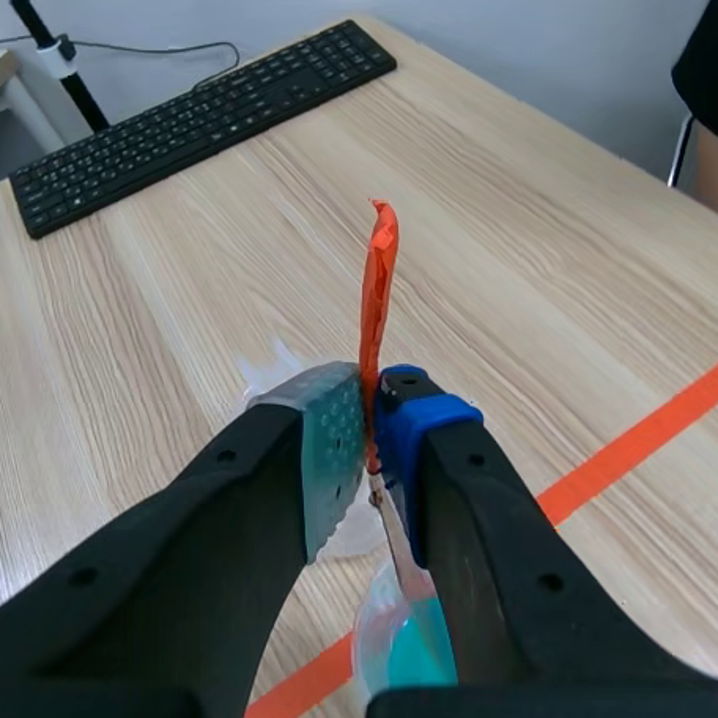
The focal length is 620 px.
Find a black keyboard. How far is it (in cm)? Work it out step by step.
Location: (107, 166)
Opposite edges: (20, 207), (372, 40)
Apparent size = √((372 − 20)² + (207 − 40)²) = 390 px
True size ≈ 41.8 cm
Depth = focal length × true size ÷ apparent size = 620 × 41.8 ÷ 390 = 66.5 cm
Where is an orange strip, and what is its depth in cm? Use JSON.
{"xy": [317, 680], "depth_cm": 32.2}
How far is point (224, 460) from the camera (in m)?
0.09
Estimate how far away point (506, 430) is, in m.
0.39
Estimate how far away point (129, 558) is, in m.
0.07
